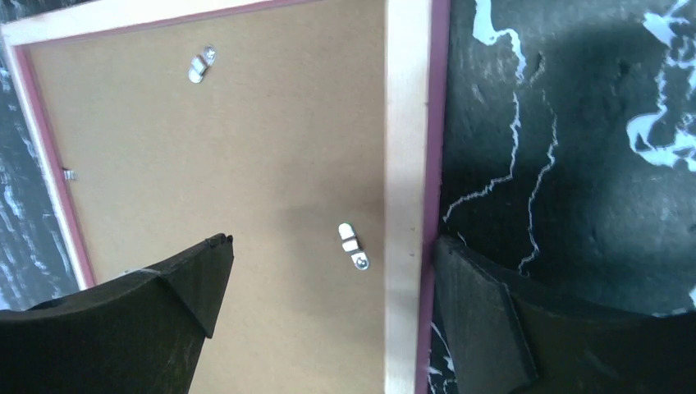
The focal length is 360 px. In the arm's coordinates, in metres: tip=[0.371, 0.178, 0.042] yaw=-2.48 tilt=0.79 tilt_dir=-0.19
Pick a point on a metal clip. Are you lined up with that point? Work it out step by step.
Metal clip: pixel (351, 246)
Where the gripper would land if lowered straight down: (360, 224)
Error right in the picture ≈ -0.004 m
Error up in the picture ≈ -0.012 m
Picture right, in the arm's axes = (cos(yaw), sin(yaw)) = (cos(-2.48), sin(-2.48)) = (-0.789, -0.614)
Picture up, in the arm's axes = (-sin(yaw), cos(yaw)) = (0.614, -0.789)
Move = error right * picture right + error up * picture up = -0.004 * (-0.789, -0.614) + (-0.012) * (0.614, -0.789) = (-0.004, 0.012) m
New position = tip + move = (0.371, 0.178) + (-0.004, 0.012) = (0.367, 0.190) m
Length of the move = sqrt((-0.004)^2 + 0.012^2) = 0.013 m
Lined up (within 0.02 m)? 0.013 < 0.02, so yes
